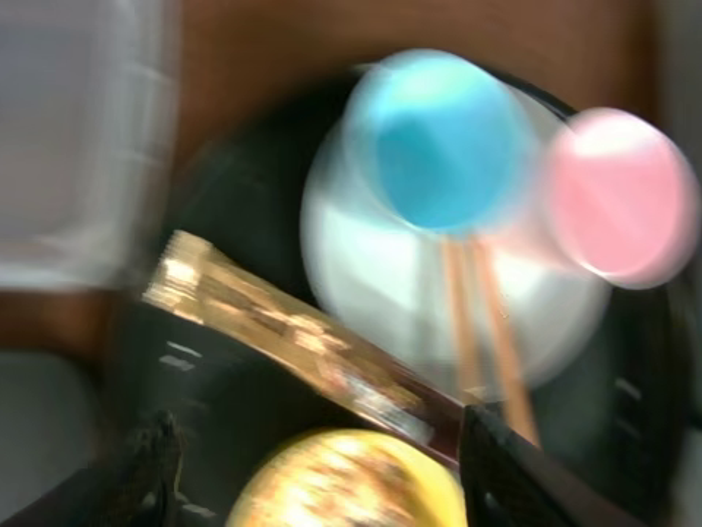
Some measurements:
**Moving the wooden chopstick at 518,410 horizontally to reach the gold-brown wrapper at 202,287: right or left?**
left

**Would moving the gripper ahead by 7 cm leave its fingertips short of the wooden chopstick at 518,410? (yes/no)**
Yes

